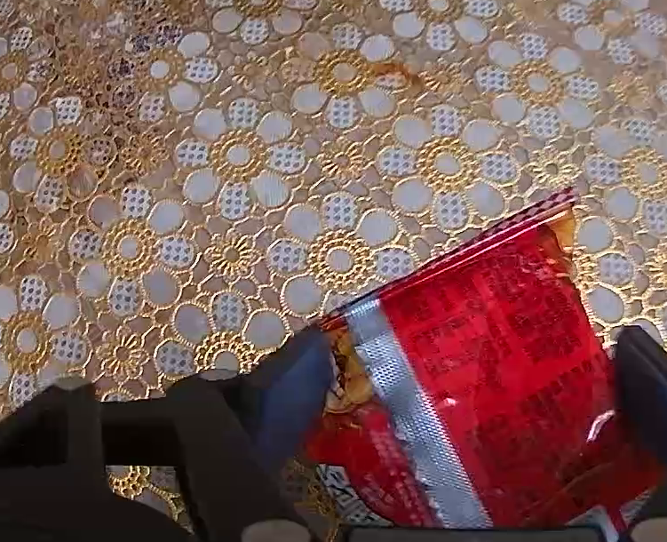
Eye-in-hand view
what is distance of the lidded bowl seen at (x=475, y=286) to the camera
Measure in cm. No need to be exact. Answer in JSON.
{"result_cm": null}

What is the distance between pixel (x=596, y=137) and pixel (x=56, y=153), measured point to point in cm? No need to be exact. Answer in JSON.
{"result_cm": 18}

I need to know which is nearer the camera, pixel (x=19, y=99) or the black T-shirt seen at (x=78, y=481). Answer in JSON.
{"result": null}

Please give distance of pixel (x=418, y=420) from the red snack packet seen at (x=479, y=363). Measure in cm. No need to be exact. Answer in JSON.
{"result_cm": 2}

